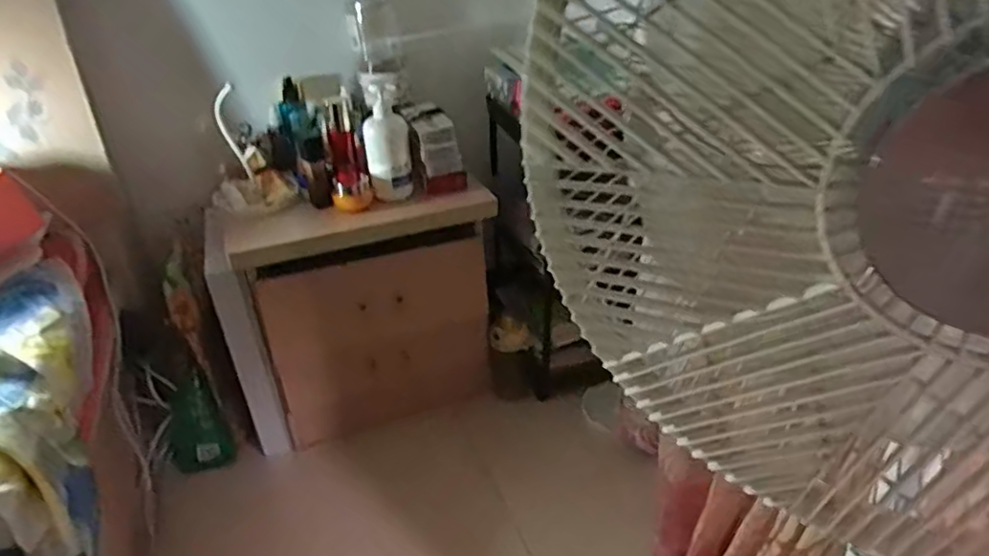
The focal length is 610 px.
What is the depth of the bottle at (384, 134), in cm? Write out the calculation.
Opposite edges: (380, 81), (392, 202)
Actual span ≈ 20.6 cm
Span in pixels = √((392 - 380)² + (202 - 81)²) = 122 px
Depth = focal length · actual span / span in pixels = 610 · 20.6 / 122 = 103.0 cm
